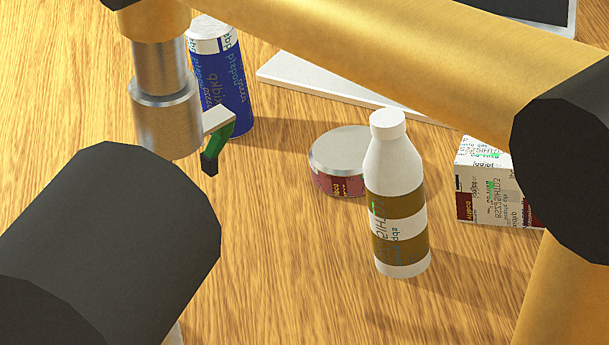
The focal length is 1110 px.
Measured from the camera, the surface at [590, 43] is 127 cm away.
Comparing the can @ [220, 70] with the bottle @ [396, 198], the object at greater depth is the can.
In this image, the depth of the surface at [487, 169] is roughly 100 cm.
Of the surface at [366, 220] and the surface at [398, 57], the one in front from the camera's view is the surface at [398, 57].
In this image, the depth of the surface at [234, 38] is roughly 116 cm.
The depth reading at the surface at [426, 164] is 113 cm.
